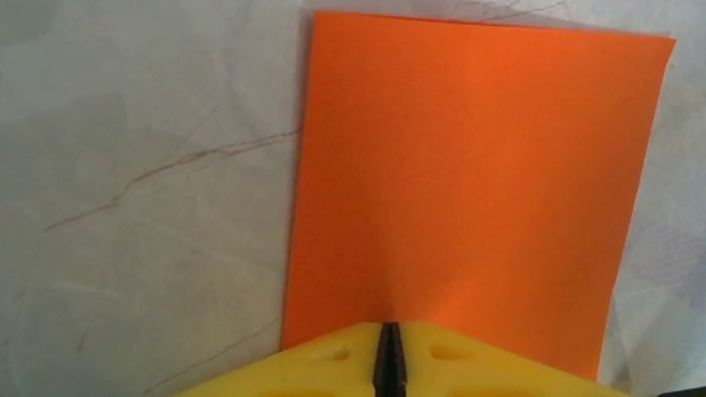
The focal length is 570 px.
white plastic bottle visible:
no
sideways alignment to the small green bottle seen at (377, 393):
small green bottle not found
the paper seen at (472, 176) distance to camera:
0.095 meters
